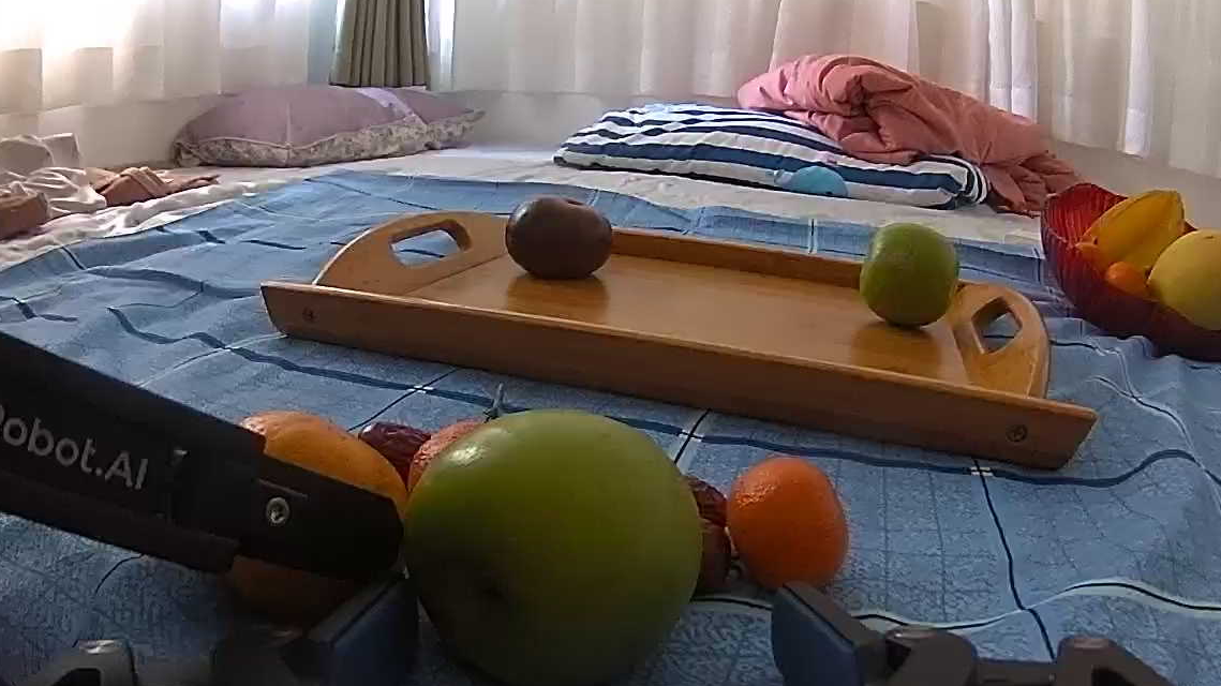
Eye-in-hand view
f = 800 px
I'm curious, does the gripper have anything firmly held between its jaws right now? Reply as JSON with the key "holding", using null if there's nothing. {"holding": null}
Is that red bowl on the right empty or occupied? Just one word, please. Occupied
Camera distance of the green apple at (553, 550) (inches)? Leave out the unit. 5.1
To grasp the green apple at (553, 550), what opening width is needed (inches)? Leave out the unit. 2.1
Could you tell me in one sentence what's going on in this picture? A robot gripper reaches towards a group of fruit on a blue patterned cloth, with a wooden tray holding two round items behind it and pillows and bedding by white curtains in the background.
